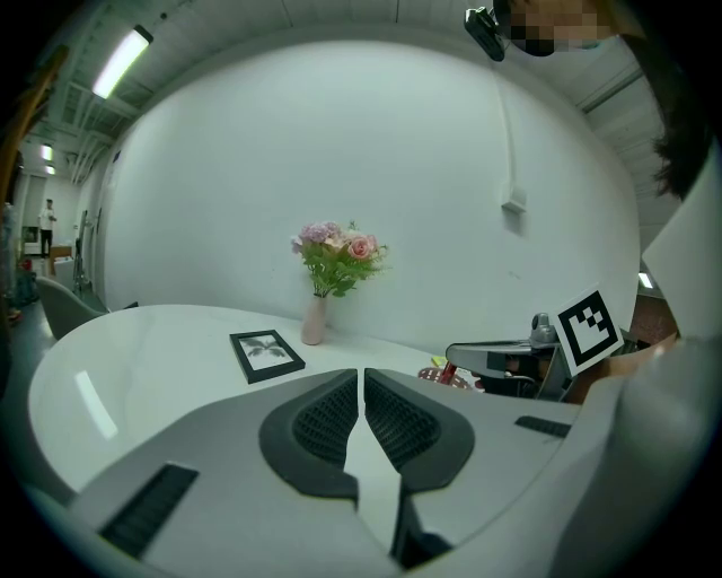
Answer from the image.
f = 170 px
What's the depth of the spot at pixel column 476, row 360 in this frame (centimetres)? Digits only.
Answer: 15.7
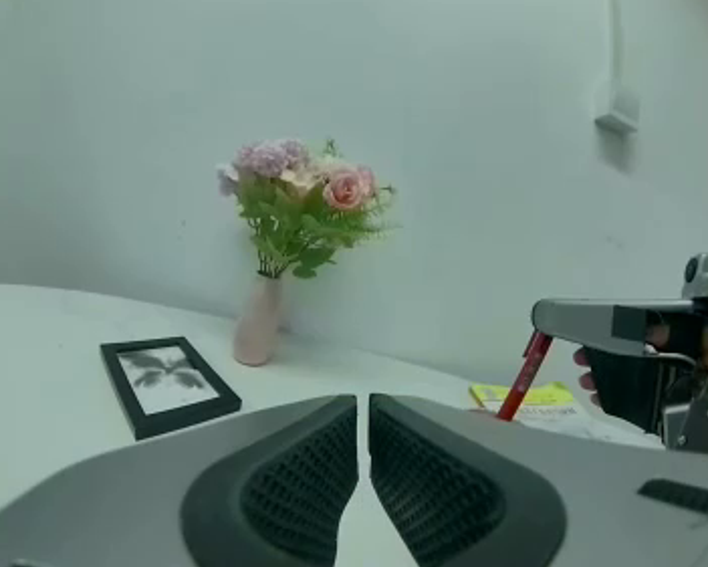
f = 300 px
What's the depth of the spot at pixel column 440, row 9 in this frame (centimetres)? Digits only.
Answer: 42.7
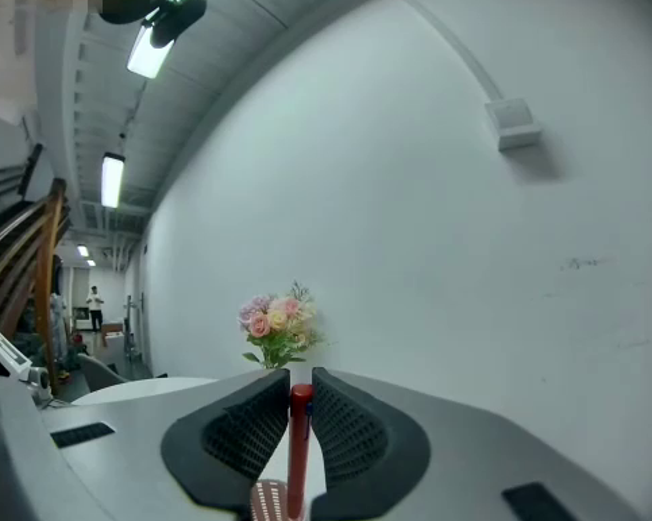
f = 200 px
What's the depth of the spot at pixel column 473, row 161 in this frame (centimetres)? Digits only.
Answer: 35.3
